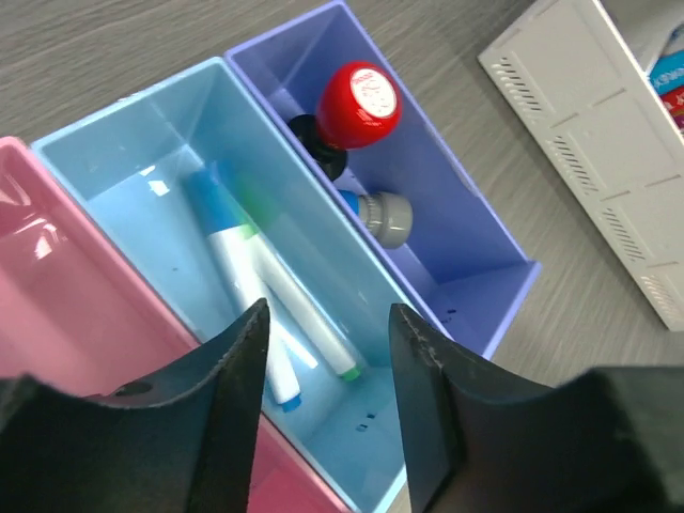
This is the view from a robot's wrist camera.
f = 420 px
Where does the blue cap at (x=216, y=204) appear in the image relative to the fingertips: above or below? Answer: above
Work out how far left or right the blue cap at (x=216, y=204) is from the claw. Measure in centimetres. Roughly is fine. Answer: left 6 centimetres
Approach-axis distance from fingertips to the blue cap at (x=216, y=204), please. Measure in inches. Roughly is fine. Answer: 3 inches
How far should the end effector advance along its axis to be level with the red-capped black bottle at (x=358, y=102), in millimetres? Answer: 81 millimetres
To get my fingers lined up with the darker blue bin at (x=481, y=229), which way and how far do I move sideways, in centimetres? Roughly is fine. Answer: right 8 centimetres
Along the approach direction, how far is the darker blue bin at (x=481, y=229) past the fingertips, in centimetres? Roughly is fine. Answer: 7 centimetres
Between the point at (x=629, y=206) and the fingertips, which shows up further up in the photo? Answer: the point at (x=629, y=206)
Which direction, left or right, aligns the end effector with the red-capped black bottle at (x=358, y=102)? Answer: right
